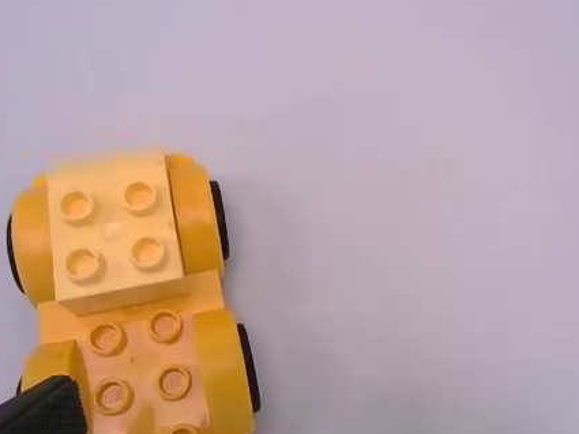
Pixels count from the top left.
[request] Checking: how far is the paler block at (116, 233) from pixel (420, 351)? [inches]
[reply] Roughly 4.2 in in a straight line.
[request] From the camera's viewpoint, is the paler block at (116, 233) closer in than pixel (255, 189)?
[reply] yes
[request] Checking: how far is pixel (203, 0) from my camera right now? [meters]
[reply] I'd estimate 0.227 m.
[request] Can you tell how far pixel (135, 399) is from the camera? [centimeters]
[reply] Roughly 14.6 cm from the viewpoint.
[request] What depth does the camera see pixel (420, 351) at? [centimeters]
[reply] 18.2 cm.
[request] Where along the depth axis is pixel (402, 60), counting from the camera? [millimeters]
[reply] Depth: 228 mm.
